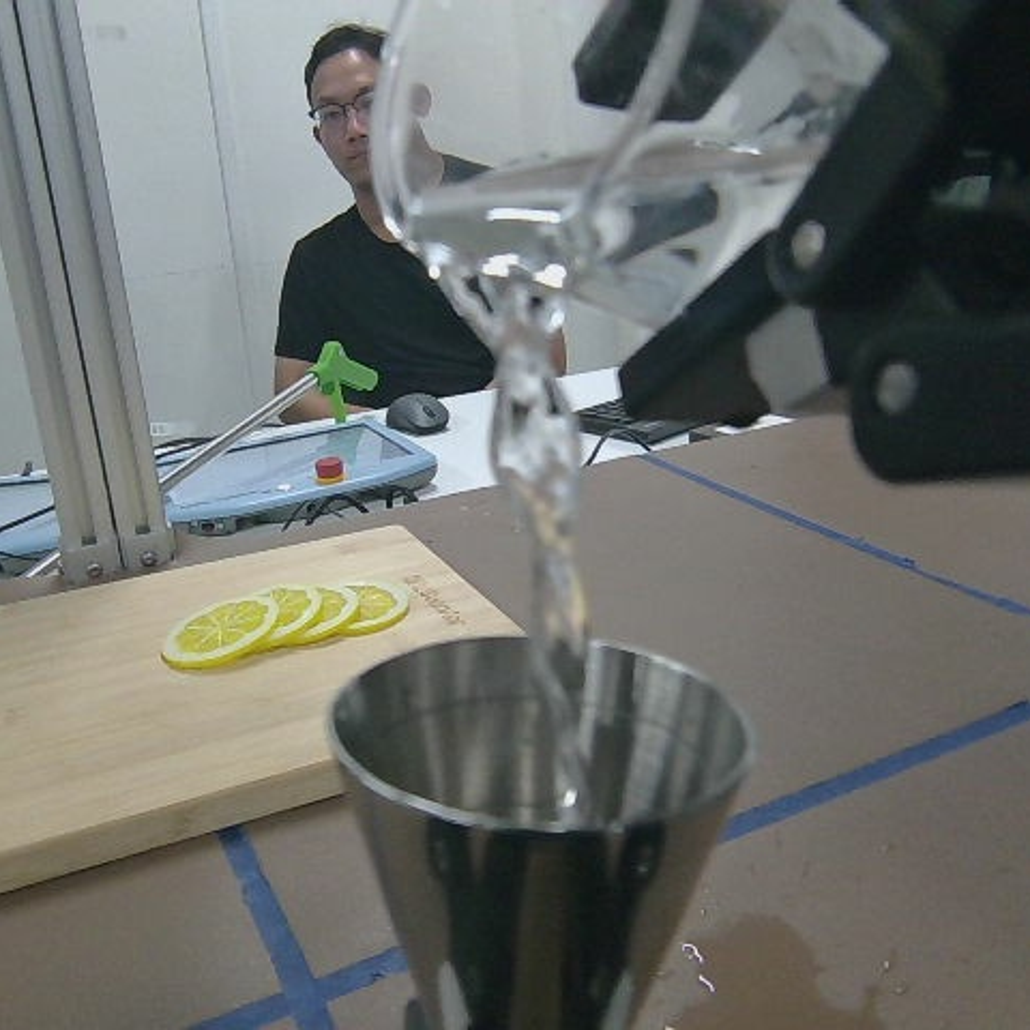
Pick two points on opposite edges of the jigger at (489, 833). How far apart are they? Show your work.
Real size: about 3.7 cm
Endpoints: (363, 833), (717, 833)
Size in the image = 717 - 363 = 354 px
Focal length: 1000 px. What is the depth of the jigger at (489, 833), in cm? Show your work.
Depth = focal length * real size / size in the image = 1000 * 3.7 / 354 = 10.5 cm
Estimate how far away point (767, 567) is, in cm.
57.4
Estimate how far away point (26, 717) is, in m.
0.436
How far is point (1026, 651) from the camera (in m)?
0.465
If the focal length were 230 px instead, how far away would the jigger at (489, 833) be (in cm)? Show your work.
Depth = focal length * real size / size in the image = 230 * 3.7 / 354 = 2.4 cm
